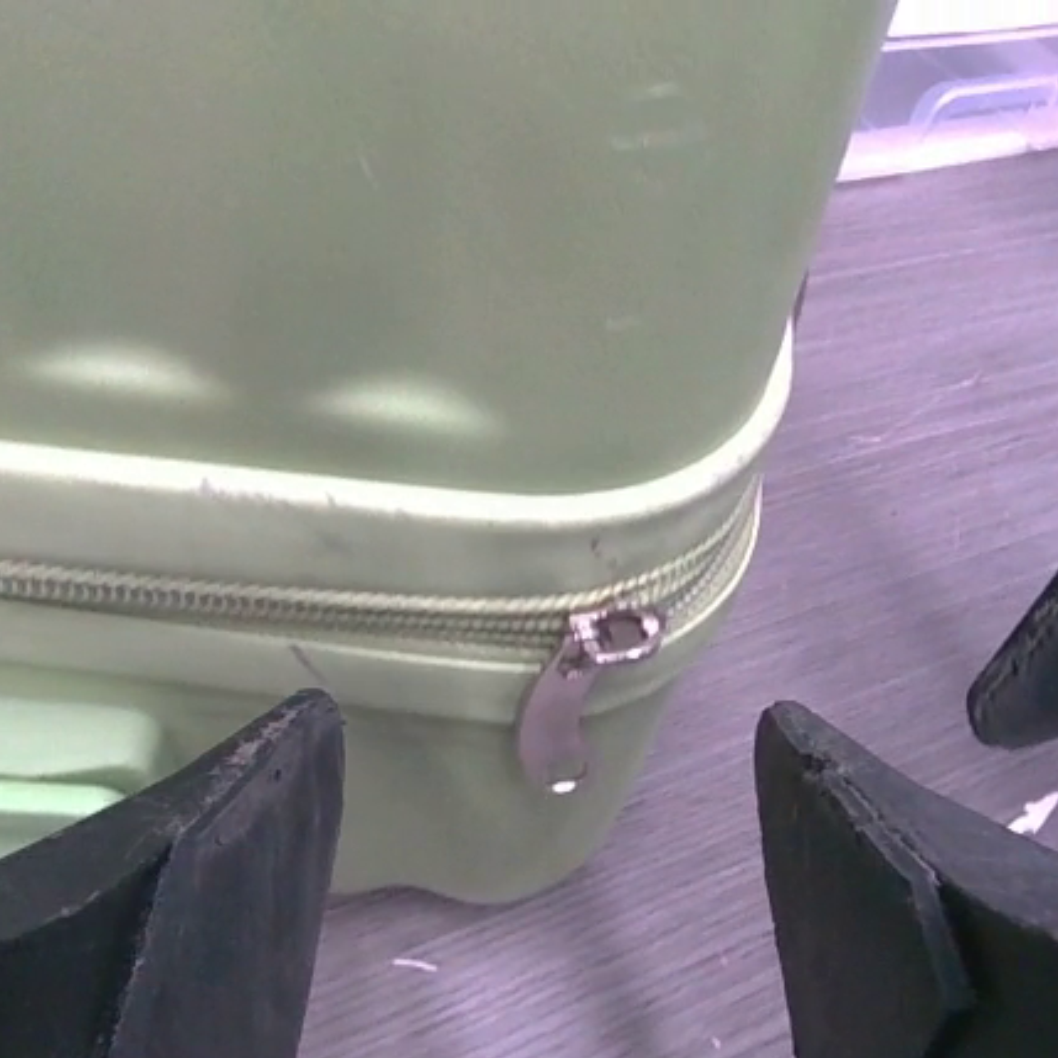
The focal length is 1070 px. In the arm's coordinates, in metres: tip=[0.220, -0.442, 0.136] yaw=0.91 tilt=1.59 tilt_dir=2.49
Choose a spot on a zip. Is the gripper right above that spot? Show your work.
Zip: pixel (590, 630)
Where the gripper would land: (546, 726)
Error right in the image ≈ 0.004 m
Error up in the image ≈ 0.005 m
Image right, in the arm's axes = (cos(yaw), sin(yaw)) = (cos(0.91), sin(0.91)) = (0.614, 0.790)
Image up, in the arm's axes = (-sin(yaw), cos(yaw)) = (-0.790, 0.614)
Move = error right · image right + error up · image up = 0.004 · (0.614, 0.790) + 0.005 · (-0.790, 0.614) = (-0.001, 0.006) m
New position = tip + move = (0.220, -0.442) + (-0.001, 0.006) = (0.219, -0.436) m
Length of the move = √((-0.001)² + 0.006²) = 0.006 m
Lined up (within 0.02 m)? 0.006 < 0.02, so yes
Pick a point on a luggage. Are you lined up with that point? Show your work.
Luggage: pixel (154, 368)
Where the gripper would land: (546, 726)
Error right in the image ≈ -0.051 m
Error up in the image ≈ 0.009 m
Image right, in the arm's axes = (cos(yaw), sin(yaw)) = (cos(0.91), sin(0.91)) = (0.614, 0.790)
Image up, in the arm's axes = (-sin(yaw), cos(yaw)) = (-0.790, 0.614)
Move = error right · image right + error up · image up = -0.051 · (0.614, 0.790) + 0.009 · (-0.790, 0.614) = (-0.038, -0.035) m
New position = tip + move = (0.220, -0.442) + (-0.038, -0.035) = (0.182, -0.477) m
Length of the move = √((-0.038)² + (-0.035)²) = 0.052 m
Lined up (within 0.02 m)? 0.052 ≥ 0.02, so no
